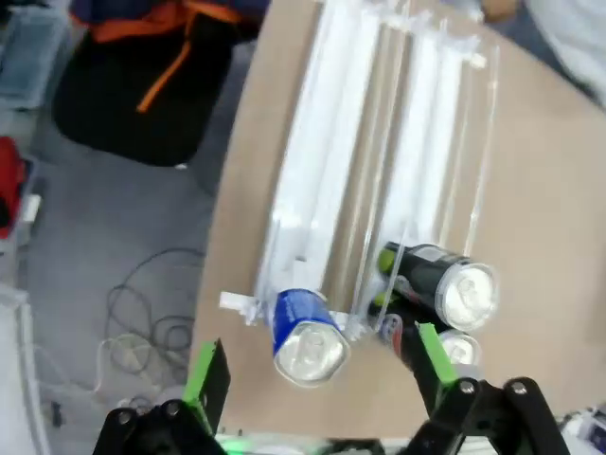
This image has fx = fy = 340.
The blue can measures 0.047 meters across.
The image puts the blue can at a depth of 0.228 meters.
